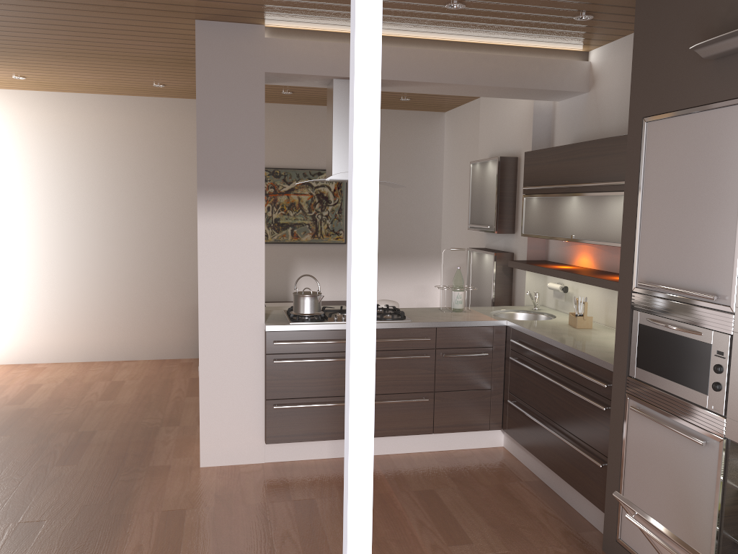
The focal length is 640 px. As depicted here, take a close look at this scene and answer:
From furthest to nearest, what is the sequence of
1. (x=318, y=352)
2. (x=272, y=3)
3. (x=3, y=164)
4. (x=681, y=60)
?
(x=3, y=164), (x=318, y=352), (x=272, y=3), (x=681, y=60)

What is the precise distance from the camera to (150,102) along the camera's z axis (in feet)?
21.1

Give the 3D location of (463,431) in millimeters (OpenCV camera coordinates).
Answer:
(630, 1030, 4278)

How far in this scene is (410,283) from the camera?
7242 mm

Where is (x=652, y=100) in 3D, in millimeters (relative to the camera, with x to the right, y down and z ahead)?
(1210, -752, 2726)

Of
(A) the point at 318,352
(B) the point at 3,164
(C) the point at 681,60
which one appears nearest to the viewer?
(C) the point at 681,60

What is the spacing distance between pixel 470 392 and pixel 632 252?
172 cm

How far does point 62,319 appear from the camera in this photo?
6.49 m

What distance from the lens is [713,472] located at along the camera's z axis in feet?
7.91

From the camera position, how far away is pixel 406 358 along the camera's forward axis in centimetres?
414

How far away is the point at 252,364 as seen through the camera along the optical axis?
4.00m

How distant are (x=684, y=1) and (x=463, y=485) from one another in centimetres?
275

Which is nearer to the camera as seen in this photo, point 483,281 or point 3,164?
point 483,281

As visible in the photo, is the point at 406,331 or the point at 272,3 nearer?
the point at 272,3

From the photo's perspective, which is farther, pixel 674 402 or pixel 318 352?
pixel 318 352

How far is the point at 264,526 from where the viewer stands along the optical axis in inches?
129

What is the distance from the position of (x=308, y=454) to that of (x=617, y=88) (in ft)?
9.95

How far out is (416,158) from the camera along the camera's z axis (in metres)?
7.10

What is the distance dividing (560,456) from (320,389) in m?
1.48

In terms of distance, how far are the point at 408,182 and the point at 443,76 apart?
3.05 m

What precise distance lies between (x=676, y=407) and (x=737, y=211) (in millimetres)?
825

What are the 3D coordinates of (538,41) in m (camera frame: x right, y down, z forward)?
(1.08, -1.49, 4.05)

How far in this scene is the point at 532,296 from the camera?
4612mm
